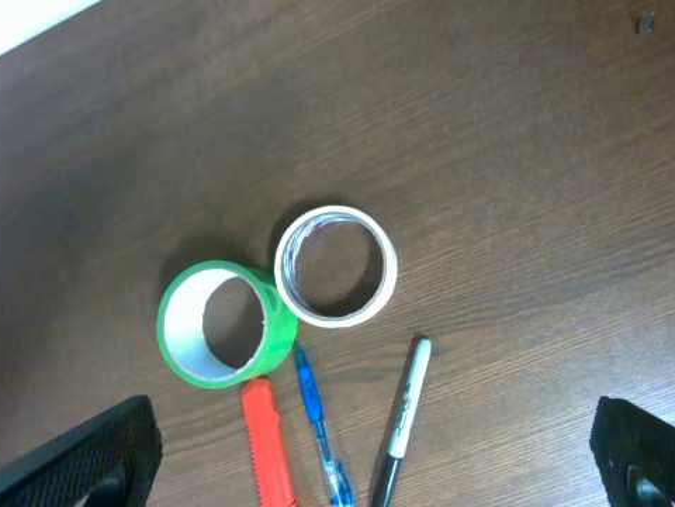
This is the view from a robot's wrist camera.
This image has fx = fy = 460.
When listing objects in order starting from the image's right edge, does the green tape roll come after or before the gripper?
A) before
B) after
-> B
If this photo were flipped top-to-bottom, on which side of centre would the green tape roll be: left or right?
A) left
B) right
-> A
